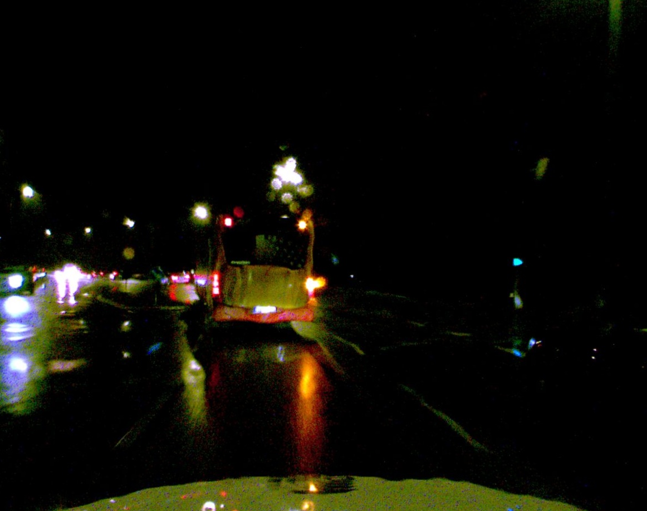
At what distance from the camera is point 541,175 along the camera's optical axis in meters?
21.6

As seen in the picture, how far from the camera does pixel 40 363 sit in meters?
8.59

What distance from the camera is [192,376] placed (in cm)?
795

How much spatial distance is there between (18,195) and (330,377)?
125 feet

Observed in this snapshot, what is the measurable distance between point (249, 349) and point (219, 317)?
1.08 m

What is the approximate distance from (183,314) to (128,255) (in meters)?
4.28

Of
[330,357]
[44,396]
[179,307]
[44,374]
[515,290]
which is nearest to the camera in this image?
[44,396]

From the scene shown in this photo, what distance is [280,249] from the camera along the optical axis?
1318 cm

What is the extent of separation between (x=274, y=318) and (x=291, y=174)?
2747 cm

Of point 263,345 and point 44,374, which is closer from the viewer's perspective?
point 44,374

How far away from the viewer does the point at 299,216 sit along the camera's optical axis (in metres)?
13.4

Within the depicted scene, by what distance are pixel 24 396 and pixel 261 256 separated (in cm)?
721

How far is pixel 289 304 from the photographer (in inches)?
517

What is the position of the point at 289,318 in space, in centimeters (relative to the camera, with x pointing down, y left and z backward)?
(153, 84, -1313)

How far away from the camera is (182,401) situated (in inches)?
257

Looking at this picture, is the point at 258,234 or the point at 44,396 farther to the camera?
the point at 258,234

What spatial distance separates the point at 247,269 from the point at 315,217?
2131 mm

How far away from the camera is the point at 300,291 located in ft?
43.3

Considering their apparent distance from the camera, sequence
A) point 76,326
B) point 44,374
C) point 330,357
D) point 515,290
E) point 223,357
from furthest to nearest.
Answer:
point 515,290
point 76,326
point 223,357
point 330,357
point 44,374

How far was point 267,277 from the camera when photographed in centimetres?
1301

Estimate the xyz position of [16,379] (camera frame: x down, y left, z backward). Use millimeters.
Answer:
(1694, 4248, -7280)

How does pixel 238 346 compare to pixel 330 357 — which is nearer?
pixel 330 357

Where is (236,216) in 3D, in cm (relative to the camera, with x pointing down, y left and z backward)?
(-91, 208, -1289)
